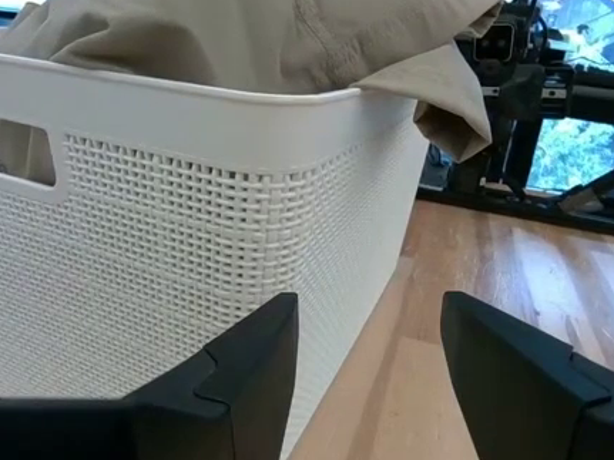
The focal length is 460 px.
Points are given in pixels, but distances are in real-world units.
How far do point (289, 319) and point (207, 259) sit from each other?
9.8 centimetres

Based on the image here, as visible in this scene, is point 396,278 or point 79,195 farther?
point 396,278

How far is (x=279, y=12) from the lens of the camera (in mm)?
185

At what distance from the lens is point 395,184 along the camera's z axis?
325mm

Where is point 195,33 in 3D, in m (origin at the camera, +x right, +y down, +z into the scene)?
(-0.036, -0.063, 0.149)

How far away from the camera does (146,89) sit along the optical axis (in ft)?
0.505

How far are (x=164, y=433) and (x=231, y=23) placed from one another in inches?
5.98

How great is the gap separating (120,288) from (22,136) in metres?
0.083

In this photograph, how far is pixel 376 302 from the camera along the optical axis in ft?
1.465

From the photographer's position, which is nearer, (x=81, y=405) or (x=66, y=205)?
(x=81, y=405)

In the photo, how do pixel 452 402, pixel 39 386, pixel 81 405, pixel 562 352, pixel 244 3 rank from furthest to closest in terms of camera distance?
pixel 452 402, pixel 39 386, pixel 244 3, pixel 562 352, pixel 81 405

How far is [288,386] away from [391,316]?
1.189ft

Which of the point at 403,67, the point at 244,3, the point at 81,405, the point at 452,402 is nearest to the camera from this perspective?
the point at 81,405

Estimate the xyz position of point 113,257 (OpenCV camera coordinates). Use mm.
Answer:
(-82, 12, 198)

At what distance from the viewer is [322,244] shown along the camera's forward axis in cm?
20.8

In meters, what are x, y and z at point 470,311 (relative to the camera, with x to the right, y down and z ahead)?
(0.031, 0.015, 0.086)

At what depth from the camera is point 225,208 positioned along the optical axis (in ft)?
0.543

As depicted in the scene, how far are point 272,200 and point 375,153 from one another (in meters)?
0.098

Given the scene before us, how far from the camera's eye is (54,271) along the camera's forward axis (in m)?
0.218

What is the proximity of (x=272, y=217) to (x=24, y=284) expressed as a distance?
0.148 meters

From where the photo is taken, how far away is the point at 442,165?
883 millimetres

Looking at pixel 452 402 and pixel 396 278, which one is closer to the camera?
pixel 452 402

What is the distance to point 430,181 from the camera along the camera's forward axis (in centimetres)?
79.0
